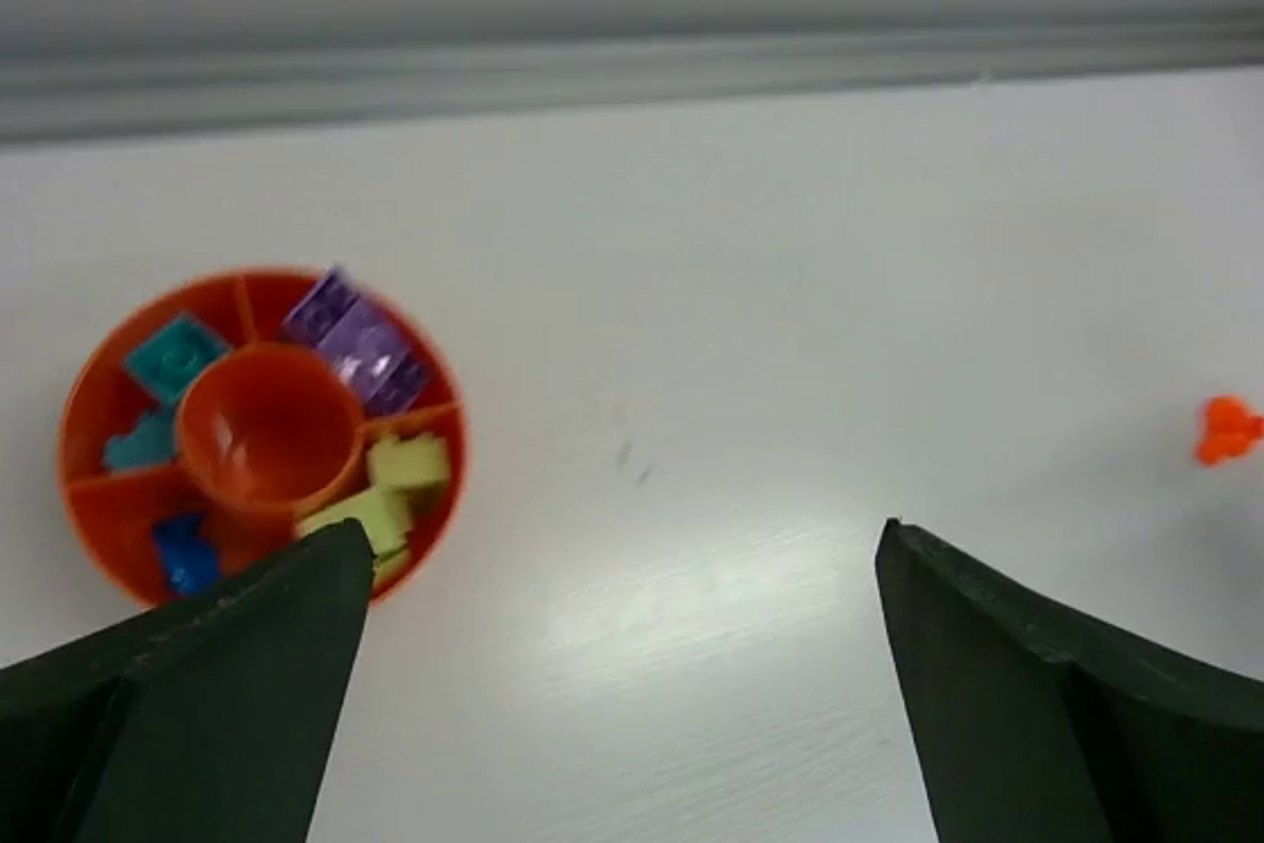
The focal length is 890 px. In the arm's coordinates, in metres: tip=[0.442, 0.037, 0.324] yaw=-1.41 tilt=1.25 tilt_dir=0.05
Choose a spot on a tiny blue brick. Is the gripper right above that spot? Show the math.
Tiny blue brick: at (186, 344)
Where the gripper would land: (457, 691)
Error right in the image ≈ -0.126 m
Error up in the image ≈ 0.130 m
Image right, in the arm's axes = (cos(yaw), sin(yaw)) = (cos(-1.41), sin(-1.41)) = (0.160, -0.987)
Image up, in the arm's axes = (-sin(yaw), cos(yaw)) = (0.987, 0.160)
Move = error right · image right + error up · image up = -0.126 · (0.160, -0.987) + 0.130 · (0.987, 0.160) = (0.108, 0.145) m
New position = tip + move = (0.442, 0.037) + (0.108, 0.145) = (0.550, 0.182) m
Distance to move = √(0.108² + 0.145²) = 0.181 m
Lined up (within 0.02 m)? 0.181 ≥ 0.02, so no
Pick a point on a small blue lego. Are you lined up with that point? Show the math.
Small blue lego: at (145, 446)
Where the gripper would land: (457, 691)
Error right in the image ≈ -0.137 m
Error up in the image ≈ 0.089 m
Image right, in the arm's axes = (cos(yaw), sin(yaw)) = (cos(-1.41), sin(-1.41)) = (0.160, -0.987)
Image up, in the arm's axes = (-sin(yaw), cos(yaw)) = (0.987, 0.160)
Move = error right · image right + error up · image up = -0.137 · (0.160, -0.987) + 0.089 · (0.987, 0.160) = (0.066, 0.149) m
New position = tip + move = (0.442, 0.037) + (0.066, 0.149) = (0.508, 0.186) m
Distance to move = √(0.066² + 0.149²) = 0.163 m
Lined up (within 0.02 m)? 0.163 ≥ 0.02, so no
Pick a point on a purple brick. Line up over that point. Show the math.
Purple brick: at (331, 297)
Where the gripper would land: (457, 691)
Error right in the image ≈ -0.068 m
Error up in the image ≈ 0.141 m
Image right, in the arm's axes = (cos(yaw), sin(yaw)) = (cos(-1.41), sin(-1.41)) = (0.160, -0.987)
Image up, in the arm's axes = (-sin(yaw), cos(yaw)) = (0.987, 0.160)
Move = error right · image right + error up · image up = -0.068 · (0.160, -0.987) + 0.141 · (0.987, 0.160) = (0.128, 0.090) m
New position = tip + move = (0.442, 0.037) + (0.128, 0.090) = (0.570, 0.127) m
Distance to move = √(0.128² + 0.090²) = 0.156 m
Already lined up (within 0.02 m)? 0.156 ≥ 0.02, so no
